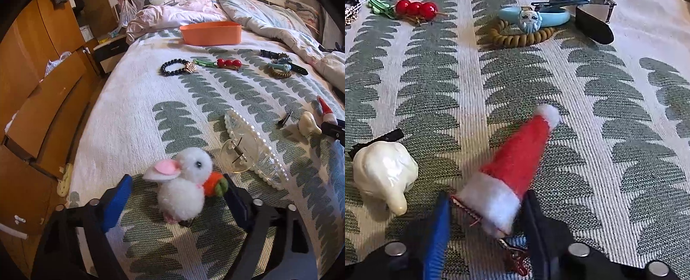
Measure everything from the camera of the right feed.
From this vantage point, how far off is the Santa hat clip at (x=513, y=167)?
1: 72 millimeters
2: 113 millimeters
2

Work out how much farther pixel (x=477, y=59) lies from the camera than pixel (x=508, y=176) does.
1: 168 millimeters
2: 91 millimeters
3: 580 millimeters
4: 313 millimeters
2

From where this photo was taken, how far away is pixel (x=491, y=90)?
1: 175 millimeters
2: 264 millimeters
1

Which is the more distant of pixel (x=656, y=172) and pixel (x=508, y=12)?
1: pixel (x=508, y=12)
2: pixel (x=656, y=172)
1

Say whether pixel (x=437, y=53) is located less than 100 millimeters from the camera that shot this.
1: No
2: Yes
1

